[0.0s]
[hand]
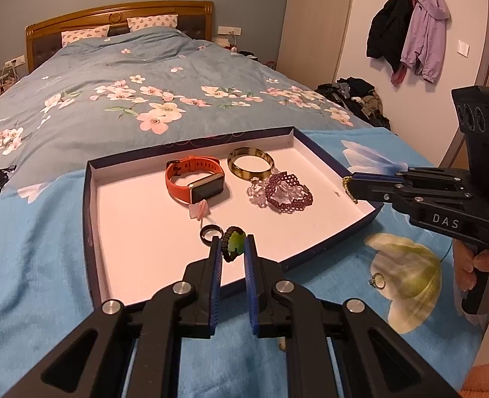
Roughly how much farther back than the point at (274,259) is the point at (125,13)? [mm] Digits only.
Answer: 1086
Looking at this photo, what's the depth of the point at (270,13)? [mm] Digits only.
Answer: 1894
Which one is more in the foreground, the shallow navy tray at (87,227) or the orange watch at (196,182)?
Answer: shallow navy tray
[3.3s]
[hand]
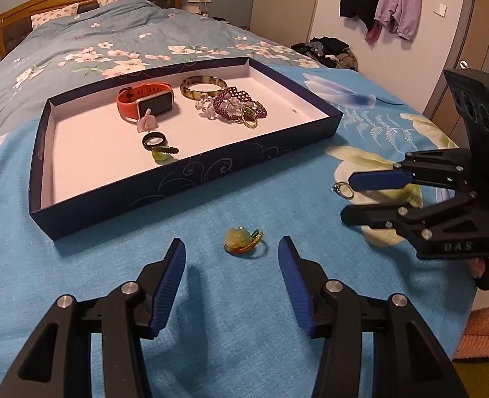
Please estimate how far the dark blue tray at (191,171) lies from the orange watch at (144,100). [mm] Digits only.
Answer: 107
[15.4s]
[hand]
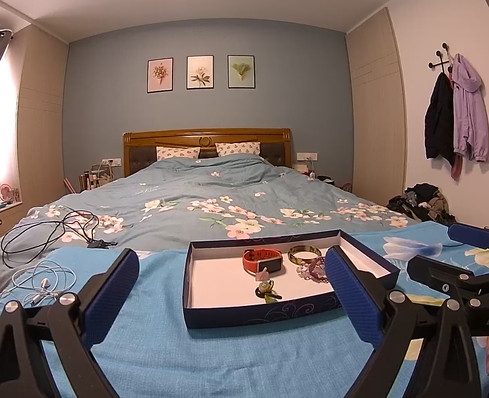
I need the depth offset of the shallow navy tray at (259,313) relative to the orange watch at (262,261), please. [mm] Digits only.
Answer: -106
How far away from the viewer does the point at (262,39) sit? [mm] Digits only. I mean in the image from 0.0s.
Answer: 2110
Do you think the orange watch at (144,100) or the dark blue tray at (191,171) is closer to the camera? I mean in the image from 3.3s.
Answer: dark blue tray
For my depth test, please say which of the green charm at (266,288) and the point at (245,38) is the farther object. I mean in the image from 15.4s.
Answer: point at (245,38)
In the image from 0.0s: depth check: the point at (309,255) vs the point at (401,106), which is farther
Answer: point at (401,106)
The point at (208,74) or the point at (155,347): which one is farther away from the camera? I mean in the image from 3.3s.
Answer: point at (208,74)
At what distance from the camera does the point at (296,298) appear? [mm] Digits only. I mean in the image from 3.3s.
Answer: 86
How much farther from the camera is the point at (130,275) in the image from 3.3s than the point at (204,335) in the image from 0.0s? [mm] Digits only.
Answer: 58
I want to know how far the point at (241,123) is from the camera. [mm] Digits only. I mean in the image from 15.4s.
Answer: 2382
